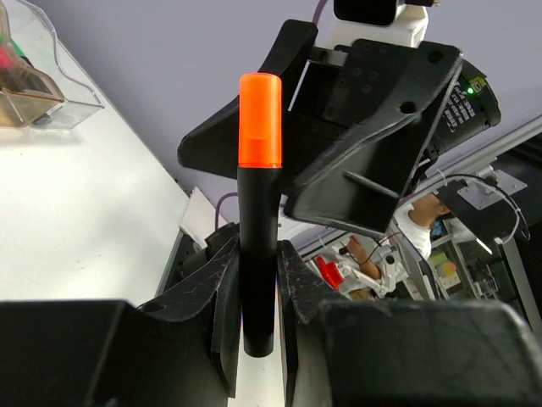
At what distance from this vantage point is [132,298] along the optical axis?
425 millimetres

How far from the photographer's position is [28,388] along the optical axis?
1.17 inches

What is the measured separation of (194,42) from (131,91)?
166 mm

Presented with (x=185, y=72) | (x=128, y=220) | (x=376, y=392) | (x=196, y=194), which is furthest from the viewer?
(x=196, y=194)

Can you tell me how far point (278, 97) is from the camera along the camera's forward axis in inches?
4.54

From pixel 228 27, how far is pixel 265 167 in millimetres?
631

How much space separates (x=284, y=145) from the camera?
210 millimetres

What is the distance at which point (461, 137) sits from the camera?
234 millimetres

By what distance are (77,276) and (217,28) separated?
1.701 ft

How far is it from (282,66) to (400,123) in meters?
0.076

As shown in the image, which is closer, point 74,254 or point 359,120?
point 359,120

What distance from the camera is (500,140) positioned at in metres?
0.757

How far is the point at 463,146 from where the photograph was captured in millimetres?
774

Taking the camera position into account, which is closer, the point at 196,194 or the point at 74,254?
the point at 74,254

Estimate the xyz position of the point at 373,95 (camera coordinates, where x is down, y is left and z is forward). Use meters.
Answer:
(-0.063, -0.056, 0.186)

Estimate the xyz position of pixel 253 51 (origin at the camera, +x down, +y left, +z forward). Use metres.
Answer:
(-0.315, 0.040, 0.663)

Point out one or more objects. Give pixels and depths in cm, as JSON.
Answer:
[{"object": "orange-capped highlighter", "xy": [259, 191], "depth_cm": 11.6}]

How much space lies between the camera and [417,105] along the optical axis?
152mm
